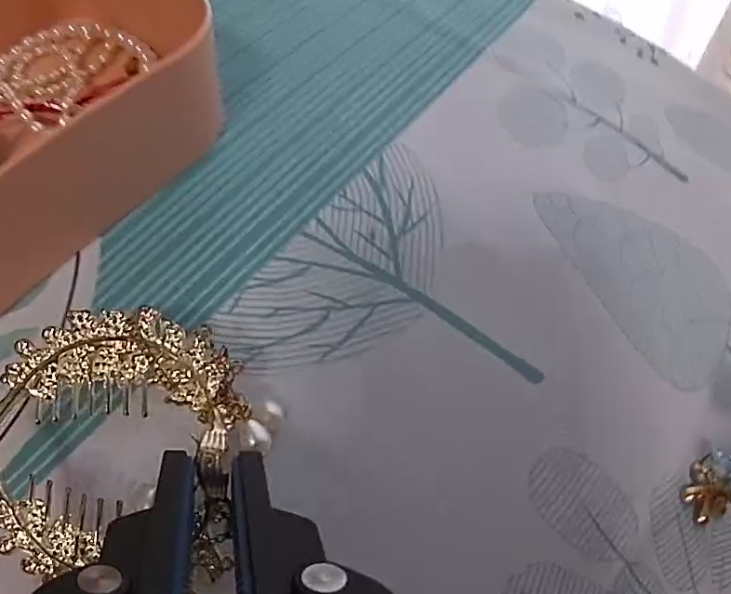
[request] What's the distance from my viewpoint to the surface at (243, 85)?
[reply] roughly 207 mm
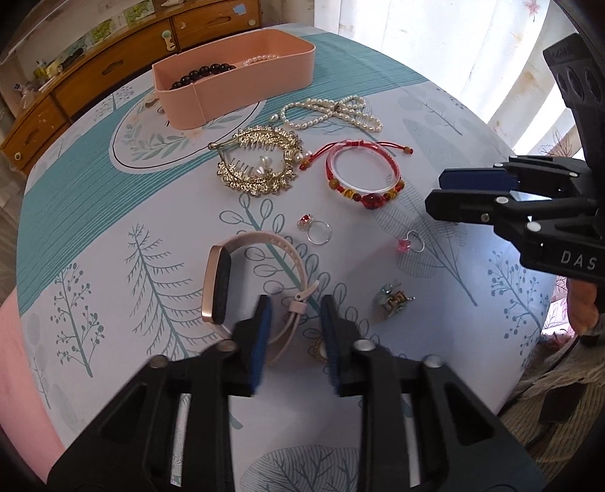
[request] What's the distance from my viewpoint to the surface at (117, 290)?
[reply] roughly 131 mm
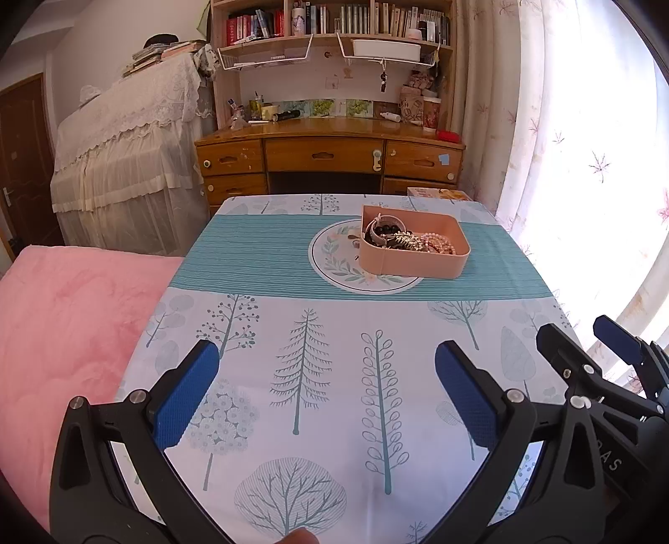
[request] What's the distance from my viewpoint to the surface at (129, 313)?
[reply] roughly 461 mm
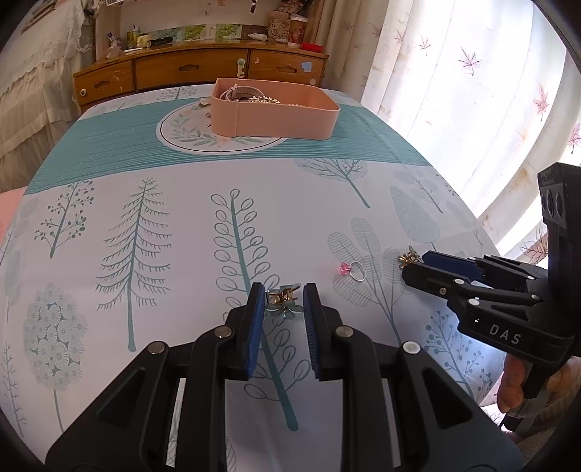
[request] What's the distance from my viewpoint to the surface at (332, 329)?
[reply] roughly 80 mm
